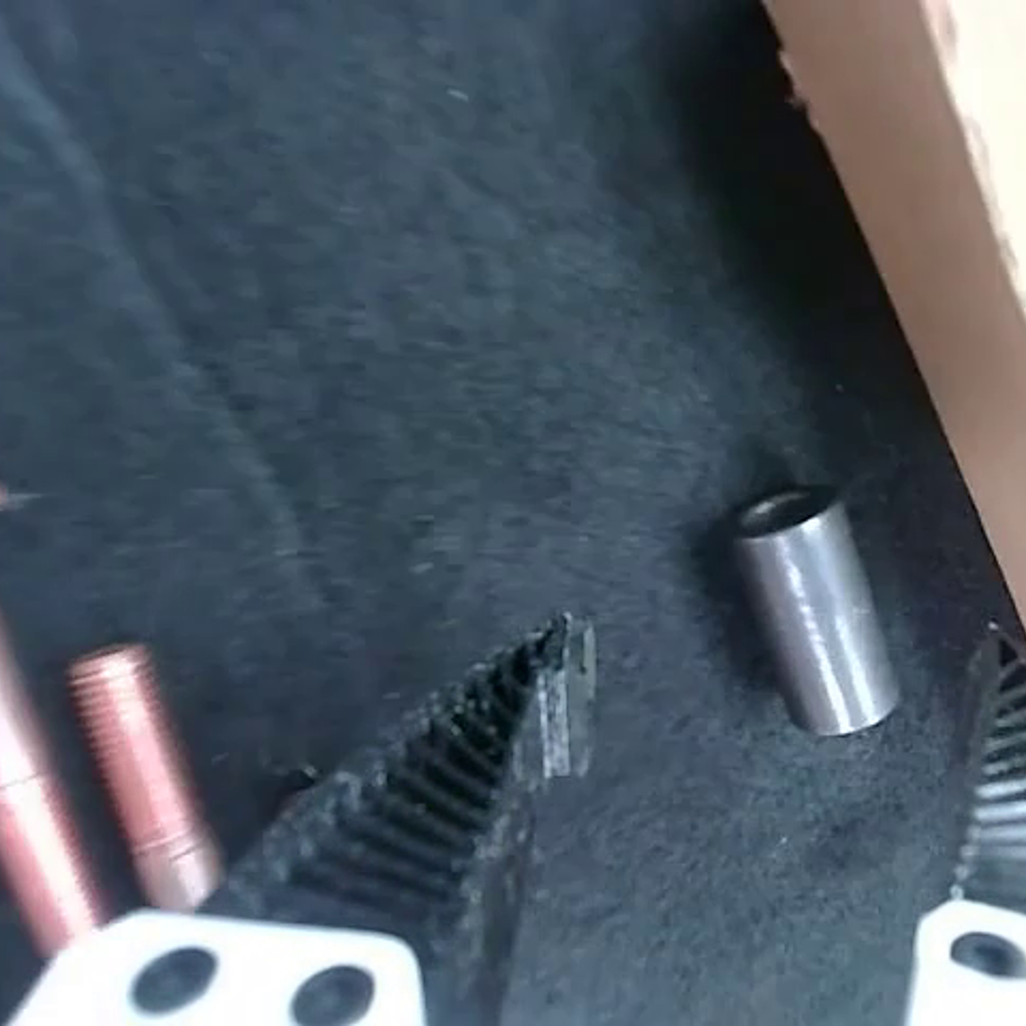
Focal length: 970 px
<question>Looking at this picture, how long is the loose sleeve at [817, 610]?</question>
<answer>4.3 centimeters</answer>
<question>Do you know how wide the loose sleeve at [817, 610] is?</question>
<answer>2.0 centimeters</answer>
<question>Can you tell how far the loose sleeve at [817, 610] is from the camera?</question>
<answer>16.3 centimeters</answer>
